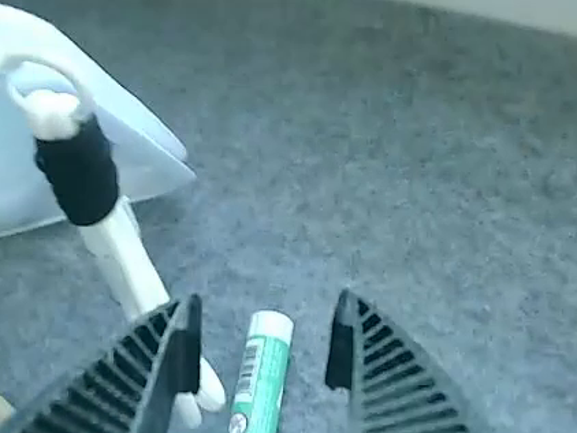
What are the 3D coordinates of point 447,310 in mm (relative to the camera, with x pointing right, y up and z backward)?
(71, -42, -283)

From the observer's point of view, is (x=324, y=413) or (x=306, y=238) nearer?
(x=324, y=413)

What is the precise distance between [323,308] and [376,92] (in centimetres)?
16.0

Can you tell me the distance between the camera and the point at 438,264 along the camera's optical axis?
299mm

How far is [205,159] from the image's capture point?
363 millimetres

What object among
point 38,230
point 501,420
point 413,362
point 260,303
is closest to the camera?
point 413,362

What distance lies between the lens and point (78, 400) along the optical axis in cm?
9.5

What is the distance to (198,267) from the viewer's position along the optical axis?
0.312 metres

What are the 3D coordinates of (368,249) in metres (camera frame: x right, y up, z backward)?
(0.039, -0.016, -0.309)

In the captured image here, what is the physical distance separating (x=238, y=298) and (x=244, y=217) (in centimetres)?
5.1

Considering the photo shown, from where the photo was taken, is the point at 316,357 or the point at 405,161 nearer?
the point at 316,357

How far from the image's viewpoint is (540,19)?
427 mm

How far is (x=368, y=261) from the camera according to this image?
0.304 meters

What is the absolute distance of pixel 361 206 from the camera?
327mm

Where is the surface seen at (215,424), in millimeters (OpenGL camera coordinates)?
(-30, -86, -258)

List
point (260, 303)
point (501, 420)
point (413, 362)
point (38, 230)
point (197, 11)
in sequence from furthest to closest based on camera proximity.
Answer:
1. point (197, 11)
2. point (38, 230)
3. point (260, 303)
4. point (501, 420)
5. point (413, 362)

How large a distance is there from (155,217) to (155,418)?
0.792 ft

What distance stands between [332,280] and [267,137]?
0.365ft

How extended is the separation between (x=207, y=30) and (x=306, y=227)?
0.209m

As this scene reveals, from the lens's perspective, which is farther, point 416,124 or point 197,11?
point 197,11

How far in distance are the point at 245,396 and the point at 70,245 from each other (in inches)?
5.54

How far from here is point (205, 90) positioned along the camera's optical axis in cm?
40.6

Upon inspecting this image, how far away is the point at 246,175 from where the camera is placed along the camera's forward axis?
0.351m
